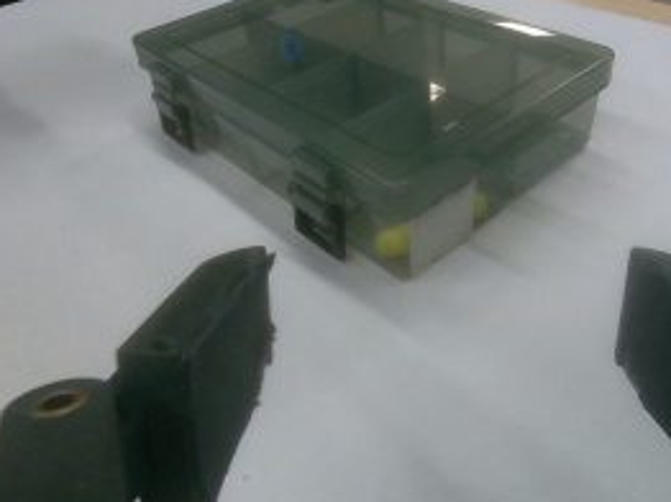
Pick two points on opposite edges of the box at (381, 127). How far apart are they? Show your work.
Actual size ≈ 20.7 cm
Edge pixels: (139, 58), (543, 173)
Size in the image = sqrt((543 - 139)^2 + (173 - 58)^2) = 420 px
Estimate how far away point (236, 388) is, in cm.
8.0
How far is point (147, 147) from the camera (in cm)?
29.2
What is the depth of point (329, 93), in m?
0.26
